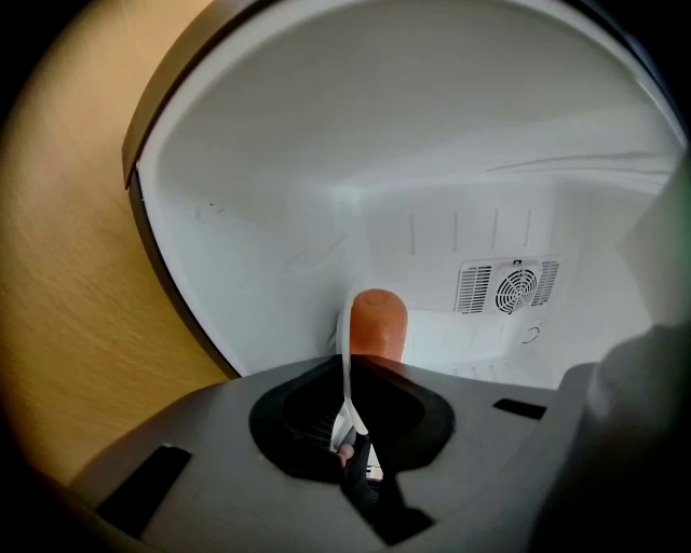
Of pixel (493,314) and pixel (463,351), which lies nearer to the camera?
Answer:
pixel (493,314)
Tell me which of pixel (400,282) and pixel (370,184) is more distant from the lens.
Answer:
pixel (400,282)
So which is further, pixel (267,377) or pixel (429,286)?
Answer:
pixel (429,286)
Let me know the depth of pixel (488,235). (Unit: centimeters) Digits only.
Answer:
18
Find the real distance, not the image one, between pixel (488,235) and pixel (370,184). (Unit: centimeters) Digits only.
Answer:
18
